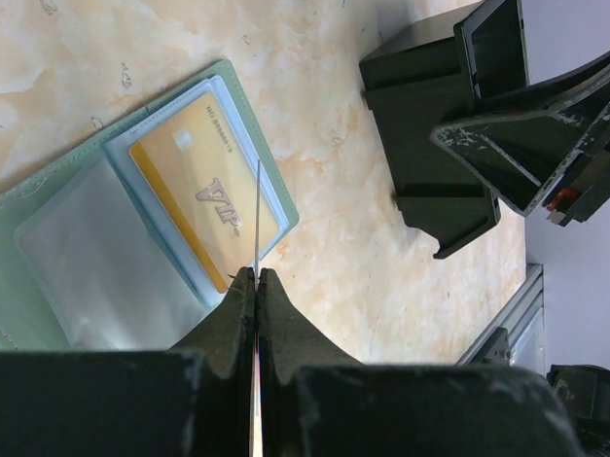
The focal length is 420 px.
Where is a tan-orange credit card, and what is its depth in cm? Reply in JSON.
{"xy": [189, 158], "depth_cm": 19.4}
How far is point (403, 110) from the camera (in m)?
0.305
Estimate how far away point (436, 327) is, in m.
0.424
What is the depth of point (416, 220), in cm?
35.7
